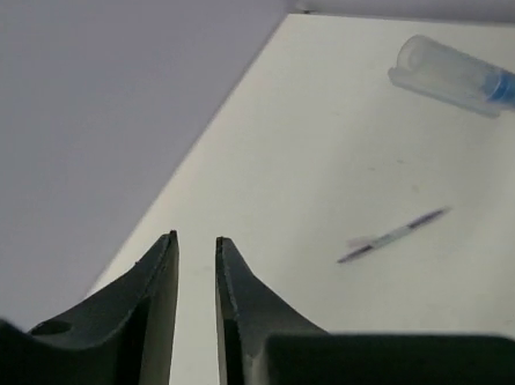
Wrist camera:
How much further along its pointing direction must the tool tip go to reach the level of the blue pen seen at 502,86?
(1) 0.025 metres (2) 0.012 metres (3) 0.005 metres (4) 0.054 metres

1

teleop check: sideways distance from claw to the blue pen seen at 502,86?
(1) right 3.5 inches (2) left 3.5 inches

1

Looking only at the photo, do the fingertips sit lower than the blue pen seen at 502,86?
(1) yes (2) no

1

